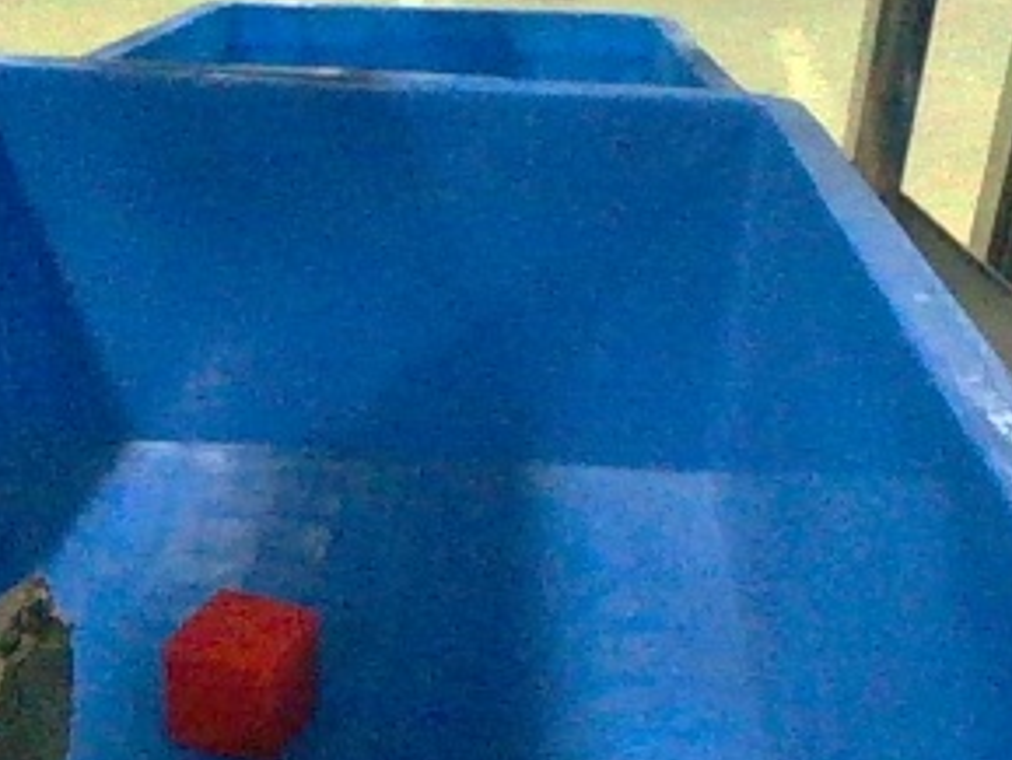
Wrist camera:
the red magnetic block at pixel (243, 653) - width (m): 0.05
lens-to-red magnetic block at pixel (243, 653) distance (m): 0.42
